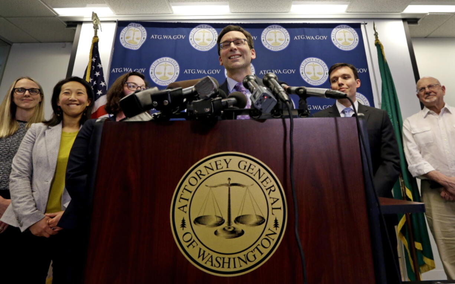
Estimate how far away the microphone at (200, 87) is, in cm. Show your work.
Opposite edges: (182, 94), (214, 78)
Real span across the view ≈ 9.9 cm
Apparent span = √((214 − 182)² + (94 − 78)²) = 36 px
Focal length ≈ 260 px
Depth = focal length × real span / apparent span = 260 × 9.9 / 36 = 71.5 cm
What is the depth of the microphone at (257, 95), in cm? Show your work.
Opposite edges: (242, 81), (272, 109)
Real span across the view ≈ 11.5 cm
Apparent span = √((272 − 242)² + (109 − 81)²) = 41 px
Depth = focal length × real span / apparent span = 260 × 11.5 / 41 = 72.9 cm
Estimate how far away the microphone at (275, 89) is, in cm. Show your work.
Opposite edges: (265, 74), (289, 100)
Real span across the view ≈ 11.0 cm
Apparent span = √((289 − 265)² + (100 − 74)²) = 35 px
Depth = focal length × real span / apparent span = 260 × 11.0 / 35 = 81.7 cm
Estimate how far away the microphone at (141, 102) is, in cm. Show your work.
Opposite edges: (119, 105), (159, 90)
Real span across the view ≈ 12.5 cm
Apparent span = √((159 − 119)² + (105 − 90)²) = 43 px
Depth = focal length × real span / apparent span = 260 × 12.5 / 43 = 75.6 cm
